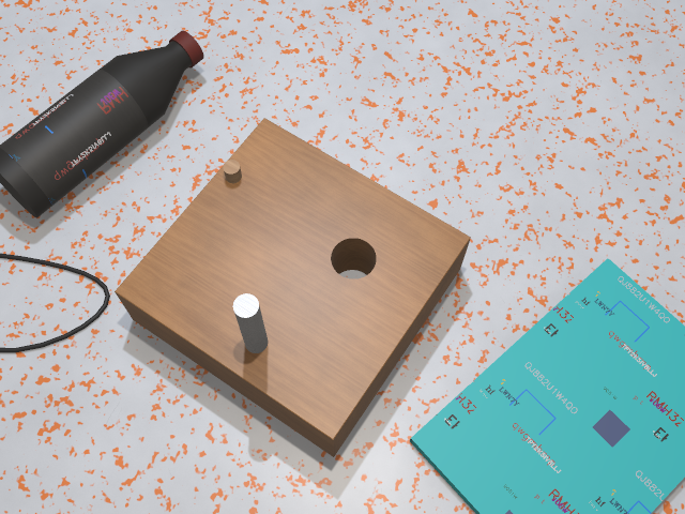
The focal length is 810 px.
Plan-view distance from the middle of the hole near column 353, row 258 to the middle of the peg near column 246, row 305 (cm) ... 9.5
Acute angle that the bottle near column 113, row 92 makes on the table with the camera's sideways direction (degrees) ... 47
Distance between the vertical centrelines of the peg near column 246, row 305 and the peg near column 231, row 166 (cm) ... 13.8
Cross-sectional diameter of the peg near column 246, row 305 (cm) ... 1.6
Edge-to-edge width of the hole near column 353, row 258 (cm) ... 3.4
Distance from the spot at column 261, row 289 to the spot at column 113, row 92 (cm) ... 21.5
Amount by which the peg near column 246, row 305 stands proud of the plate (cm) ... 7.0
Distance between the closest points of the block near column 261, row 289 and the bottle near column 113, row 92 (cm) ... 9.0
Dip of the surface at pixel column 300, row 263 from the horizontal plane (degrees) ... 0
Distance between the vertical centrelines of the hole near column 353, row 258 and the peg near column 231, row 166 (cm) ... 11.6
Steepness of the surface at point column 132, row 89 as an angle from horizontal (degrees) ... 33
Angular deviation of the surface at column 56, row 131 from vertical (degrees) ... 78
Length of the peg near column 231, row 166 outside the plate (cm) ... 1.4
